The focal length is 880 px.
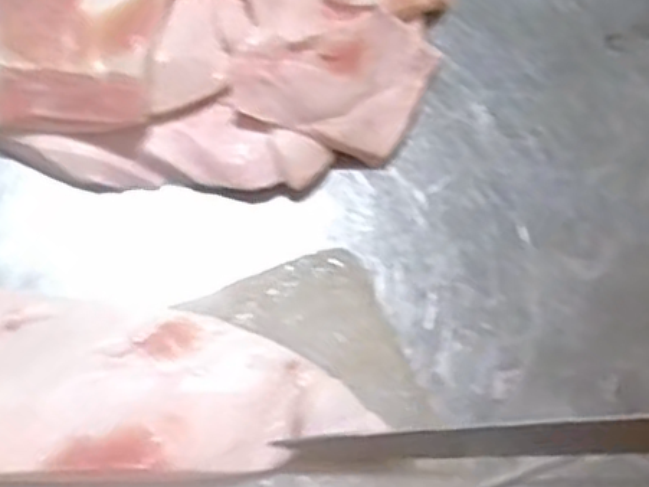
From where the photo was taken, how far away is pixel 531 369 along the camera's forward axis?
550mm

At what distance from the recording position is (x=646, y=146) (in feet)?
2.017

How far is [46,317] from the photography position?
0.516 meters

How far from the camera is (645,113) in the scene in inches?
24.54

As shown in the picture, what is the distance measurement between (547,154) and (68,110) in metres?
0.315

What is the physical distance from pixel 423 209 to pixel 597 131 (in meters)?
0.133

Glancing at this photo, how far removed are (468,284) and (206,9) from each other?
0.245 meters

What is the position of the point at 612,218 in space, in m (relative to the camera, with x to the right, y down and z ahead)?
(0.181, -0.016, 0.591)

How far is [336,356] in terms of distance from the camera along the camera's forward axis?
0.527 m

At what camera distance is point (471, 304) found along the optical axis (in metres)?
0.561

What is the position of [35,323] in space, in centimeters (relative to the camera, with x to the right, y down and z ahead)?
(-17.6, 4.9, 51.3)

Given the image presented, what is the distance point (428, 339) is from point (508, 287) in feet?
0.202

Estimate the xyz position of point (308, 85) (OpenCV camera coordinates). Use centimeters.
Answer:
(-1.2, -9.8, 55.2)

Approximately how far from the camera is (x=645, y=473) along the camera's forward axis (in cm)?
51.9

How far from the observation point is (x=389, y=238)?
0.581 metres

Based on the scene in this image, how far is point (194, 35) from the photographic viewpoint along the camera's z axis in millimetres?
571

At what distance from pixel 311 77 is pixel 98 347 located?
21.2 centimetres

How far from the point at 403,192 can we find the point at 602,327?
14.7 cm
